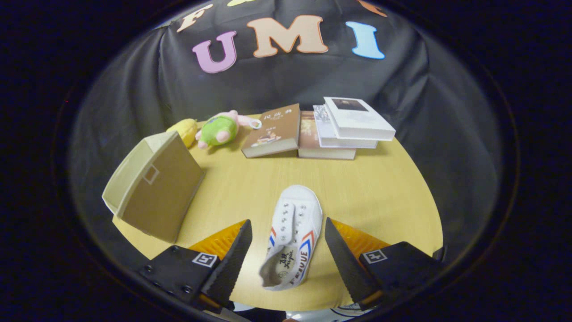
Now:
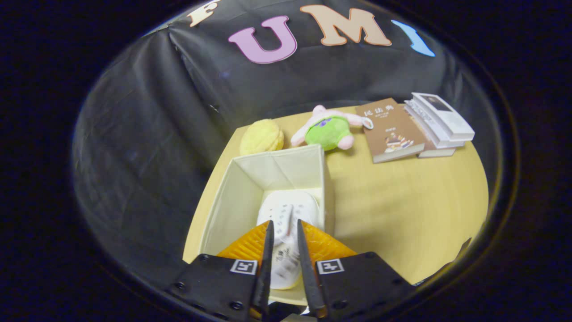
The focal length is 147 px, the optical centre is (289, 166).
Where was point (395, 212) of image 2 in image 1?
[241, 201]
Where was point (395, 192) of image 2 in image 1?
[250, 183]
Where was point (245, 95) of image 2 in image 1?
[192, 98]
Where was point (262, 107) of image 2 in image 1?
[202, 110]
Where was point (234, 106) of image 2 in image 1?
[183, 107]
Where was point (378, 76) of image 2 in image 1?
[304, 85]
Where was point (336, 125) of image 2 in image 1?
[218, 123]
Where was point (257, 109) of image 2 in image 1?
[197, 112]
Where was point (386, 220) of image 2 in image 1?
[230, 206]
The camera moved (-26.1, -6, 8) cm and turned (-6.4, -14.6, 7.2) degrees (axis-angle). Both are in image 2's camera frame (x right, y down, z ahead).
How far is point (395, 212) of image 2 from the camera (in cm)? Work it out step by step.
Same point in image 1: (241, 201)
Lens distortion: too large to triangulate
Estimated depth ≈ 26.0 cm
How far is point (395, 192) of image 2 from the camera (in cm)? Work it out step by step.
Same point in image 1: (250, 183)
Lens distortion: too large to triangulate
Estimated depth ≈ 28.8 cm
